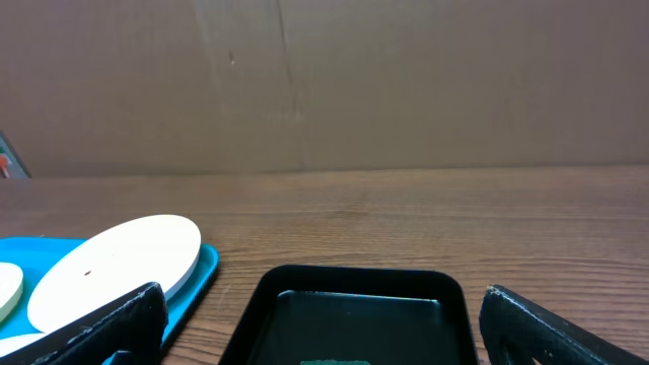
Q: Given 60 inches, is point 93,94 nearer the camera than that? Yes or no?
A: yes
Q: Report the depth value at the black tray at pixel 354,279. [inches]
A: Close to 13.0 inches.
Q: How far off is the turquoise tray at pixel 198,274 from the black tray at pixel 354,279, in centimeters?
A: About 18.9 centimeters, straight-line.
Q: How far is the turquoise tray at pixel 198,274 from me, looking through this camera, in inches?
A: Roughly 15.3 inches.
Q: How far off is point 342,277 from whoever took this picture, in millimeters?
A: Estimated at 331 millimeters.
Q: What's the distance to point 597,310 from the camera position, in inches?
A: I'd say 11.5 inches.
